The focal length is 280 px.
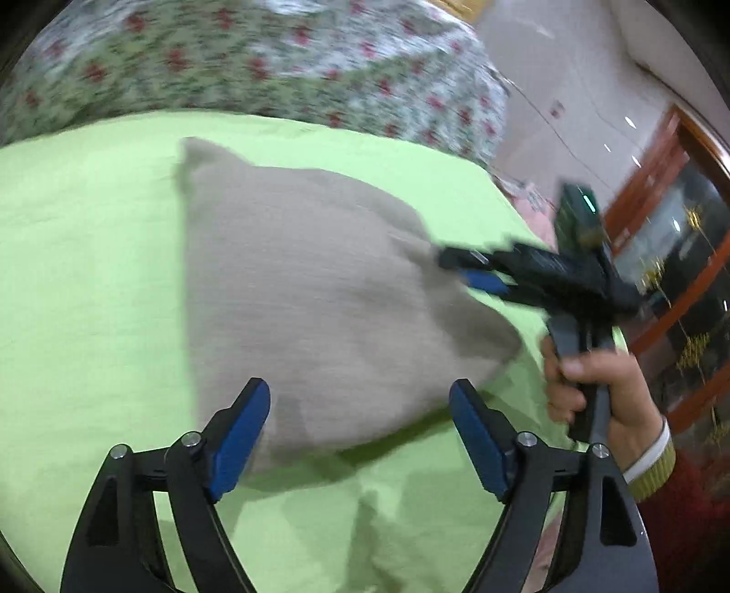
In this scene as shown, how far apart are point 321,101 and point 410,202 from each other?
0.887 feet

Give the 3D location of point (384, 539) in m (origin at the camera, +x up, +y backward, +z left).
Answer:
(-0.161, -0.146, -0.017)

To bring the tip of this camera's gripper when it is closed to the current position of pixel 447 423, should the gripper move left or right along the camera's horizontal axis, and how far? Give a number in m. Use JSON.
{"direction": "right", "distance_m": 0.074}

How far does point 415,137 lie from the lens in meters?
0.57

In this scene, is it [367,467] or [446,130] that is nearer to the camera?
[367,467]

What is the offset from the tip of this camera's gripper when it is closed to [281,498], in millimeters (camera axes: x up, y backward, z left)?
(-85, -12, 49)

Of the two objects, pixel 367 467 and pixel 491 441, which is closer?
pixel 491 441

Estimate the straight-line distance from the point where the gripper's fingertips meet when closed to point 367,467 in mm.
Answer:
92

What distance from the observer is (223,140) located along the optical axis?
0.31m

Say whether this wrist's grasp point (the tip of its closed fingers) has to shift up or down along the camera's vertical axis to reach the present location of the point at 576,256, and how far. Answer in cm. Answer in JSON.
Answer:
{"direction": "up", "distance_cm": 7.3}

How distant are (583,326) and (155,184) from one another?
16.85 inches

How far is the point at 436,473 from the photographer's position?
0.19 metres

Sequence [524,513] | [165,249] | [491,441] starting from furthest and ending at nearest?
[165,249], [491,441], [524,513]

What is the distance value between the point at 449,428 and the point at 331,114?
548 mm

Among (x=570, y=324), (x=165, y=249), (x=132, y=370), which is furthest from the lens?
(x=165, y=249)

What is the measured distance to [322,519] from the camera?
14.4cm

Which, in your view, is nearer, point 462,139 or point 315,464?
point 315,464

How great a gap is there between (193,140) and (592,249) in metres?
0.41

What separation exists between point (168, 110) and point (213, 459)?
481 mm

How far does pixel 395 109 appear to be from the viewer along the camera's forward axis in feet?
1.64

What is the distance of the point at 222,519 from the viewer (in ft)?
0.38

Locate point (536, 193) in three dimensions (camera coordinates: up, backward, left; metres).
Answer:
(0.656, -1.287, -1.008)

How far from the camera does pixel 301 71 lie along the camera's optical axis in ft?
1.14

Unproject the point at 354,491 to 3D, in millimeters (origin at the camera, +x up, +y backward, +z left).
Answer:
(-127, -164, 4)

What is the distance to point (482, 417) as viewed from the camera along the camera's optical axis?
8.3 centimetres

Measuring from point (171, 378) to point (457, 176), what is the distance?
0.62m

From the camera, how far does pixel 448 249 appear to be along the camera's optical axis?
0.22m
